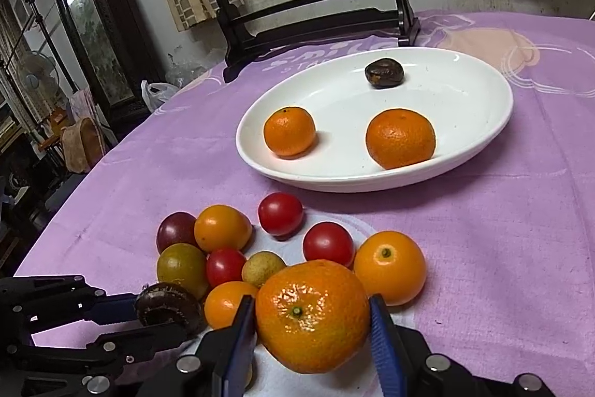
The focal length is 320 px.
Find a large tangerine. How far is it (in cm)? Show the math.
Pixel: (313, 316)
Endpoints: (257, 323), (369, 311)
Span in pixels = √((369 - 257)² + (323 - 311)²) = 113 px
True span ≈ 3.9 cm
Depth = focal length × true span / span in pixels = 320 × 3.9 / 113 = 11.0 cm
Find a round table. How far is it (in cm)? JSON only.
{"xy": [578, 246], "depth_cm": 14.0}
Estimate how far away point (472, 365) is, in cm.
12.5
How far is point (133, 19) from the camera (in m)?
1.153
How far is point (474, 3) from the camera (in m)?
0.773
